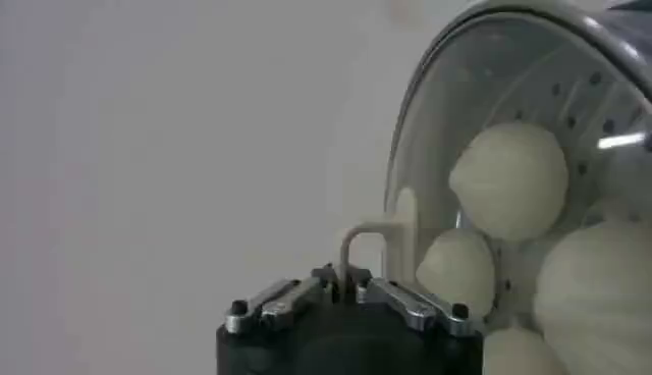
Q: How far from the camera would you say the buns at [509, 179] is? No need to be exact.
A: approx. 0.22 m
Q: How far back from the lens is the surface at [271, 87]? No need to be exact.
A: approx. 0.53 m
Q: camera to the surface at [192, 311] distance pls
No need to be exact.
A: approx. 0.52 m
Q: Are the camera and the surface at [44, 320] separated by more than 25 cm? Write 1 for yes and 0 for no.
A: 1
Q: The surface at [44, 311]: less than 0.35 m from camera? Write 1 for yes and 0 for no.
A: 0
